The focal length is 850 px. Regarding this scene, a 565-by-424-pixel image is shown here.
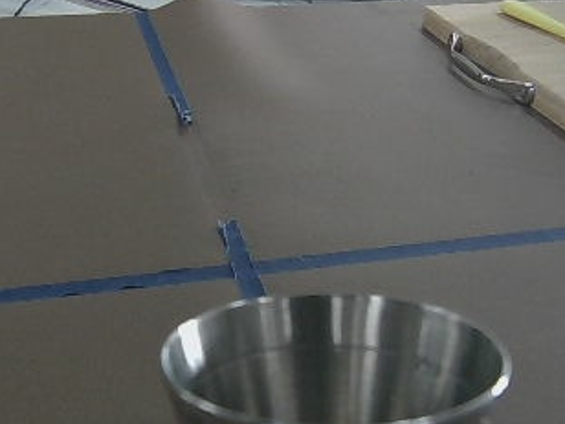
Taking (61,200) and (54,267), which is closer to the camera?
(54,267)

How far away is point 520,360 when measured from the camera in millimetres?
307

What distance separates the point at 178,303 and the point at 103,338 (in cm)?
3.4

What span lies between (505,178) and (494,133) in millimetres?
61

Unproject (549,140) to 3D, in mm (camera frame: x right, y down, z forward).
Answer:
(151, -40, 485)

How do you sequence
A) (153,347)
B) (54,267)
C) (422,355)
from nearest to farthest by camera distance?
1. (422,355)
2. (153,347)
3. (54,267)

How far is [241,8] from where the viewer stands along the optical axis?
2.314ft

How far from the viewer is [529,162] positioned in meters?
0.457

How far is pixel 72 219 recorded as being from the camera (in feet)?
1.276

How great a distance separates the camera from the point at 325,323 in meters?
0.189

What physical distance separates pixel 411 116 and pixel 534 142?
0.073 m

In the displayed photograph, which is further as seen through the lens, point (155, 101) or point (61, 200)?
point (155, 101)

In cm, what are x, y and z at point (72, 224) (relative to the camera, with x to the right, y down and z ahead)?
(-9.5, 0.6, 38.4)

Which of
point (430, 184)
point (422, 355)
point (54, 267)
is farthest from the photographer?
point (430, 184)

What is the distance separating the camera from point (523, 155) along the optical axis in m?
0.466

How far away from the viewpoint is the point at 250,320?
18.6cm

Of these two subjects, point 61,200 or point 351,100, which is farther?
point 351,100

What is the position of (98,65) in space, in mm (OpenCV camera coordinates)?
(-125, -100, 577)

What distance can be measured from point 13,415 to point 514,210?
0.810 ft

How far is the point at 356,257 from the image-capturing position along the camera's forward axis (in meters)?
0.367

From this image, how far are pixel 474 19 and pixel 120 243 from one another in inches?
14.79

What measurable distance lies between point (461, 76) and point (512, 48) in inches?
1.56

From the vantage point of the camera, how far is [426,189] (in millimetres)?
425
